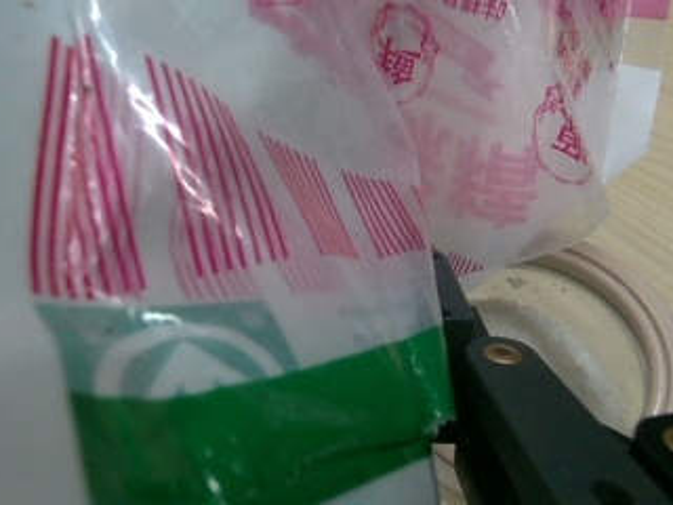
Nearer to camera: the spot at pixel (648, 257), or the spot at pixel (665, 160)?

the spot at pixel (648, 257)

Taking depth into account, what's the distance between the spot at pixel (648, 257) and the spot at pixel (541, 423)? No need to be exact.

approximately 21cm

Does the spot at pixel (543, 428) fall at a range of less than 3cm from the camera? (yes/no)

no

Please tell me whether the spot at pixel (667, 346) or the spot at pixel (541, 423) is farther from the camera.

the spot at pixel (667, 346)

